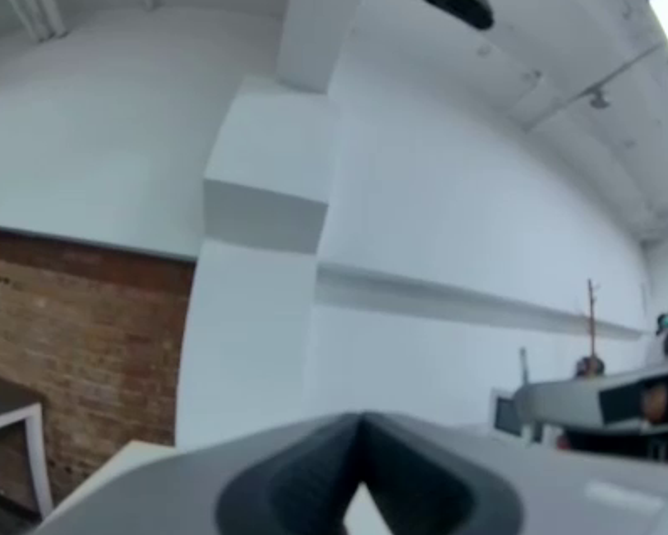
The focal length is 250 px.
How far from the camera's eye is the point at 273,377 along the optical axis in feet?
2.520

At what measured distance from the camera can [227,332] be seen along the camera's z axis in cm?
77.1

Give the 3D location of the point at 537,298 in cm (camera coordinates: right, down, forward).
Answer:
(122.6, 17.3, 124.7)

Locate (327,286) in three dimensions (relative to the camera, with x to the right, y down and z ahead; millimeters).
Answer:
(-29, 82, 1077)

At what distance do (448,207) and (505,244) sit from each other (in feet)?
1.452

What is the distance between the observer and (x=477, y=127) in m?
1.508

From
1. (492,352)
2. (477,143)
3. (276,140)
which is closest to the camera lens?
(276,140)

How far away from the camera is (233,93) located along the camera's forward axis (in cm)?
105.3

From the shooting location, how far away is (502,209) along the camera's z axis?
1.339 m

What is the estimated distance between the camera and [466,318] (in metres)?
1.238

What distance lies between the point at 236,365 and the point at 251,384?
0.076 meters

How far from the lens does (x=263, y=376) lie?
762mm

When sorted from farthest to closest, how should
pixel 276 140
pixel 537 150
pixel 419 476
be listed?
pixel 537 150
pixel 276 140
pixel 419 476

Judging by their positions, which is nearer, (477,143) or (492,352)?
(492,352)

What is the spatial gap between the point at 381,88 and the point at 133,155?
1.306 metres

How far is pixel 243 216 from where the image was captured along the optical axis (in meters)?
0.798

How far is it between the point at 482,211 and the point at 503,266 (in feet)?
1.099

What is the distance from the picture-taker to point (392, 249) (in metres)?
1.033

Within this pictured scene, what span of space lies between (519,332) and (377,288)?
103.9 cm

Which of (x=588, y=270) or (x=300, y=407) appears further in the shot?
(x=588, y=270)

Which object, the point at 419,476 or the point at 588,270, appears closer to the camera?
the point at 419,476

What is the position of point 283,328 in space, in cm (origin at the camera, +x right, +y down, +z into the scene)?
(-16.8, 20.1, 81.6)

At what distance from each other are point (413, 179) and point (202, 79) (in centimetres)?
114.2
